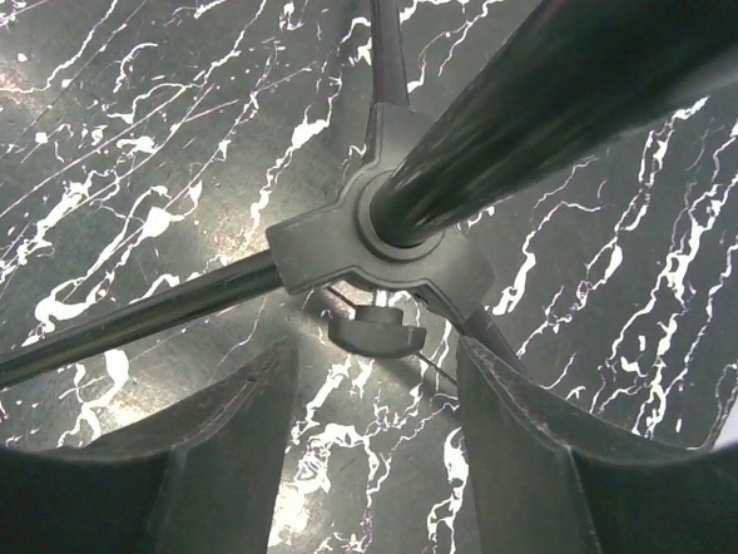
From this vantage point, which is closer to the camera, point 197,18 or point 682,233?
point 197,18

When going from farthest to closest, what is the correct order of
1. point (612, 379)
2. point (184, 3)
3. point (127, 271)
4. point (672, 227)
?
point (672, 227), point (612, 379), point (184, 3), point (127, 271)

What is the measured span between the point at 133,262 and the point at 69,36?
0.142 meters

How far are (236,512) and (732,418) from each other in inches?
16.79

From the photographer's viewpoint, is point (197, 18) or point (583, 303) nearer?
point (197, 18)

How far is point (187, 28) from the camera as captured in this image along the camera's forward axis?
1.030 feet

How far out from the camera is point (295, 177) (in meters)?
0.320

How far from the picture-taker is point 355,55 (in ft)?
1.101

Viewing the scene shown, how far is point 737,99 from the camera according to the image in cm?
40.1

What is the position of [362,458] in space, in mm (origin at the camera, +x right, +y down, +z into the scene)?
(-4, 116, 313)

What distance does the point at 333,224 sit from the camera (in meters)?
0.137

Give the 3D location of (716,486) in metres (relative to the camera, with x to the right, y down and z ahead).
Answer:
(0.028, 0.017, 0.038)

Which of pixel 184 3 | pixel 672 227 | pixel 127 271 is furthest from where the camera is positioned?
pixel 672 227

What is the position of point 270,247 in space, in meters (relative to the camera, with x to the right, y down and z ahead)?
(-0.027, -0.008, 0.136)

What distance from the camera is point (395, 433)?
31.8 centimetres

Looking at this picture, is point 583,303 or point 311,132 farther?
point 583,303

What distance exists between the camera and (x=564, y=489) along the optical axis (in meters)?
0.060

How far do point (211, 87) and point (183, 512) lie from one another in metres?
0.302

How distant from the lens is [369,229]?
0.445ft

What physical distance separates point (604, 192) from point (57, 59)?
0.377 metres

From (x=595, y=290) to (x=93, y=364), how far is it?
338 mm

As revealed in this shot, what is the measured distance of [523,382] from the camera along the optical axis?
10.4 cm

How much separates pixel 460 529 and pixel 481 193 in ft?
0.978
